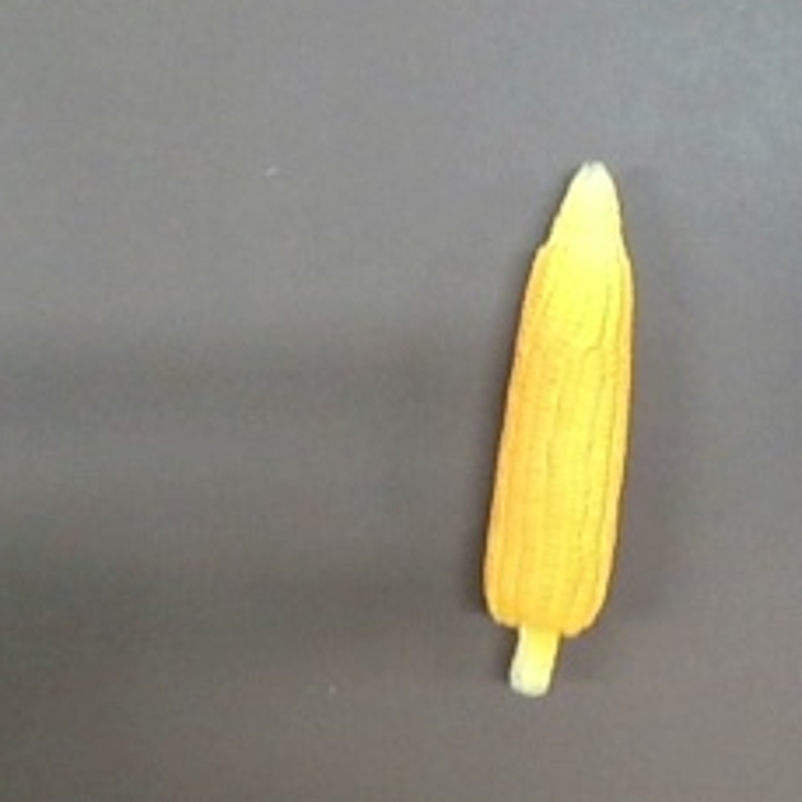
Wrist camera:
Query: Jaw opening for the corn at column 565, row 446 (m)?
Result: Close to 0.049m.
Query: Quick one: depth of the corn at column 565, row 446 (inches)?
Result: About 20.1in from the camera.
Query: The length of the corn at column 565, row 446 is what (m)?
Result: It's about 0.211m long.
